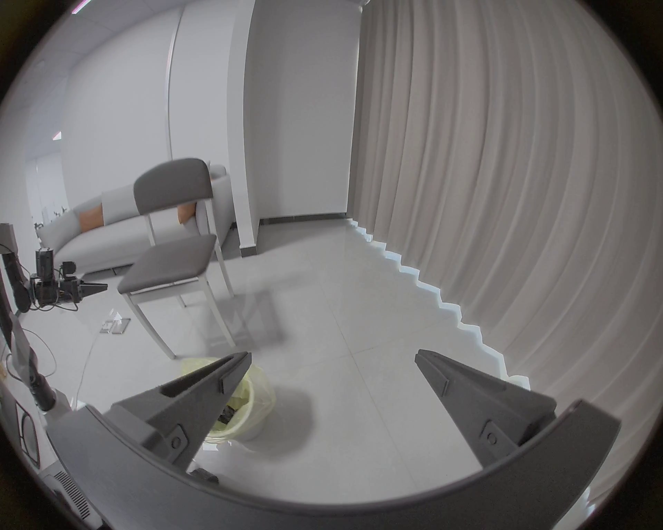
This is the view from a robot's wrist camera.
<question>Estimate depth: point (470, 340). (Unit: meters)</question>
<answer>0.79 m</answer>
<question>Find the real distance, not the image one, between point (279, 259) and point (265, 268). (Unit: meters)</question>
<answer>0.16 m</answer>
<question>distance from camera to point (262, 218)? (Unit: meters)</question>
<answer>2.01 m</answer>
